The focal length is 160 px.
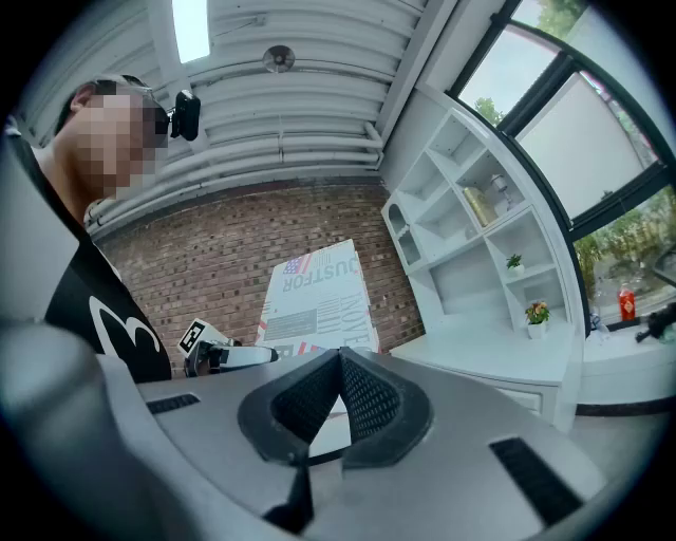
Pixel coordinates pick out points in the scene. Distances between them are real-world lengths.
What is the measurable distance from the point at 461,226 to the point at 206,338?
53.54 inches

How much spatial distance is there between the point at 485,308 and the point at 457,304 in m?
0.244

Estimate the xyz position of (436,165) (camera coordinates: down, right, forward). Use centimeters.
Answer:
(-61.9, 58.5, 77.2)

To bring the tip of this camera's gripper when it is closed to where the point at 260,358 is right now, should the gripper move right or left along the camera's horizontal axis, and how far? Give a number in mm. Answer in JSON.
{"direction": "left", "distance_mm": 91}

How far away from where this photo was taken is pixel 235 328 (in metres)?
0.990

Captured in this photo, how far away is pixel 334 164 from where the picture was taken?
4.868ft

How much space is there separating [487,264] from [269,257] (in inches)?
62.60

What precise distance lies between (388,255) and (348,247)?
4.146 ft

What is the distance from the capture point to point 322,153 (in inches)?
52.43

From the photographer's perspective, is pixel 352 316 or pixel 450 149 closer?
pixel 352 316

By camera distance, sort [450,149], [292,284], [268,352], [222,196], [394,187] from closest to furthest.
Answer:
[268,352], [292,284], [450,149], [222,196], [394,187]

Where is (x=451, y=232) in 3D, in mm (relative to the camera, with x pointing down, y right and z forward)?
(-266, 834, 1031)

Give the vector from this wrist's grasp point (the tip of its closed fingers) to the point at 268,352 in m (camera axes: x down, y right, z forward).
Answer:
(0.052, -0.081, 0.071)

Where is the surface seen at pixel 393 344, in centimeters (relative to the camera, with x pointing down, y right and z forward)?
(61.8, 44.2, 119.0)

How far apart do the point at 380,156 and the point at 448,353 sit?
6.002 ft

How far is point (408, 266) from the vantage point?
123.8cm

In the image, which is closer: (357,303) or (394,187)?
(357,303)

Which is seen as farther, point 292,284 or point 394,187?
point 394,187

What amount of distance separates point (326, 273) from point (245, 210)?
1447 millimetres

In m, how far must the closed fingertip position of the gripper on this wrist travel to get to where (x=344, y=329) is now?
0.079

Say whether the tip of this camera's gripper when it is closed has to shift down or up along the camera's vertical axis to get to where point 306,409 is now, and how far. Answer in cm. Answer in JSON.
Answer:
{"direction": "down", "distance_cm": 2.0}

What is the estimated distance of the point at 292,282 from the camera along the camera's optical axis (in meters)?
0.266

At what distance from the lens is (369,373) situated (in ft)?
0.233

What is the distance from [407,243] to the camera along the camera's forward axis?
4.185 ft

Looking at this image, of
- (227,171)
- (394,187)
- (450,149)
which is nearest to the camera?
(450,149)

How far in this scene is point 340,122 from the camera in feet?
4.577

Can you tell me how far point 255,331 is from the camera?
1.016 metres
